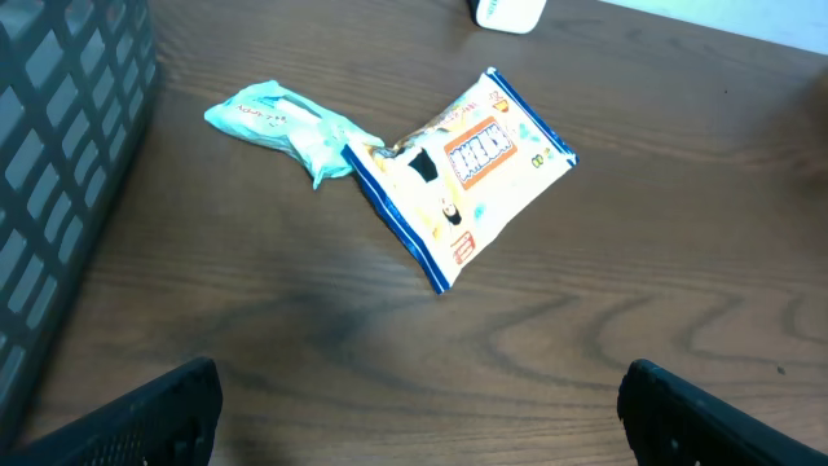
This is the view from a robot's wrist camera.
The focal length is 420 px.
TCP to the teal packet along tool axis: 27.3 cm
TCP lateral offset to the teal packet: Left: 12.2 cm
